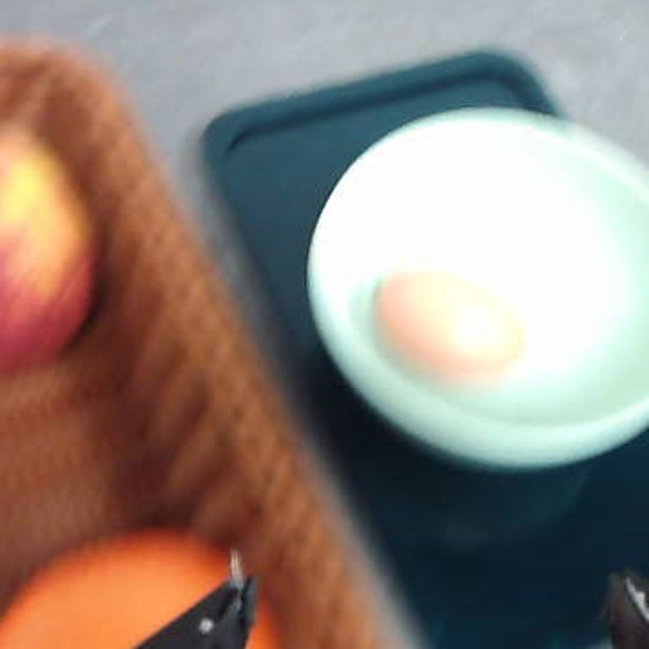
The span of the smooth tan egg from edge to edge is 2.4 inches.
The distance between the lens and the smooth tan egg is 12.9 inches.
